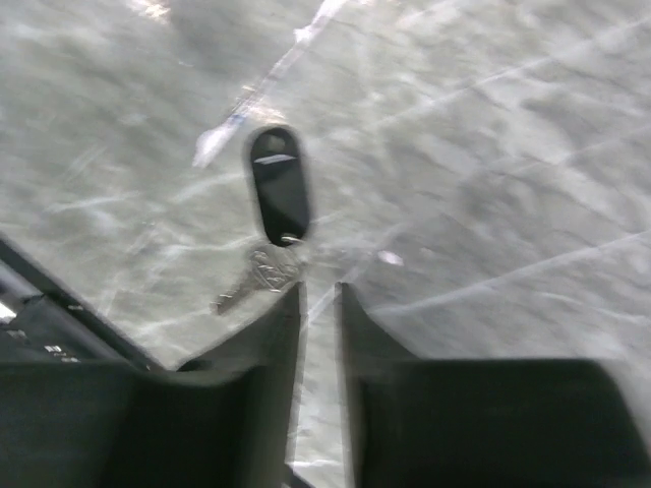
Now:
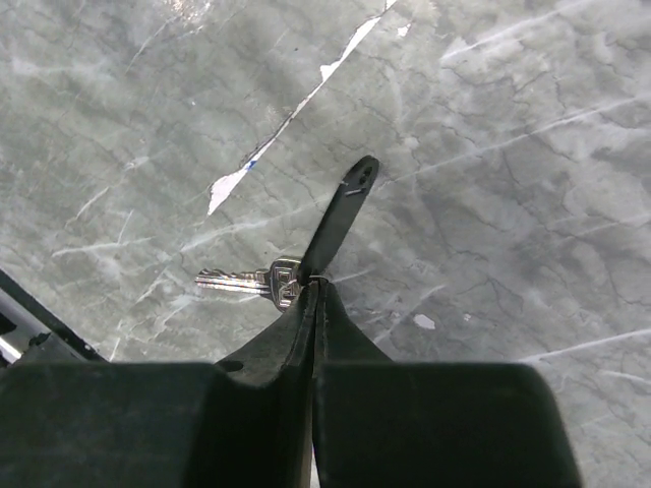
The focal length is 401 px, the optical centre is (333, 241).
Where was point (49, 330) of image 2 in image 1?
[41, 293]
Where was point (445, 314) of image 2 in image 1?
[408, 250]
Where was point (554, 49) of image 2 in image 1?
[486, 16]
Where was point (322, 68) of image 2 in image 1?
[296, 31]
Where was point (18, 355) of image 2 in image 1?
[14, 315]
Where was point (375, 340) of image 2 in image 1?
[345, 277]
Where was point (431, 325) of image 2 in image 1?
[396, 260]
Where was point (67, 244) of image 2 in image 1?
[63, 200]
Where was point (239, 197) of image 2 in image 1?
[225, 149]
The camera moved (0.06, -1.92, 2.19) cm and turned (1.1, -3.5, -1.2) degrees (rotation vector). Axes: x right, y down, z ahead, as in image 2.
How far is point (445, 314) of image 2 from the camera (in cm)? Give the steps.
In image 1: (408, 250)
Lens distortion: small
With the camera's turn undone = (408, 250) rotated by (-1.1, 3.5, 1.2) degrees = (433, 260)
Parallax in y = 260 - 314 = -54 px
Pixels from centre = 260 - 241 = 19 px
Depth = (focal length * move down - pixels from centre * move ahead) / parallax = (401 * (-1.92) - 19 * 2.19) / (-54) = (-769.92 - 41.61) / (-54) = -811.53 / (-54) = 15.0 cm
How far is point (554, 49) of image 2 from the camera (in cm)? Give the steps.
In image 1: (486, 16)
Lens distortion: small
With the camera's turn undone = (486, 16) rotated by (-1.1, 3.5, 1.2) degrees = (518, 24)
Parallax in x = 518 - 554 = -36 px
Pixels from centre = 518 - 333 = 185 px
Depth = (focal length * move right - pixels from centre * move ahead) / parallax = (401 * 0.06 - 185 * 2.19) / (-36) = (24.06 - 405.15) / (-36) = -381.09 / (-36) = 10.6 cm
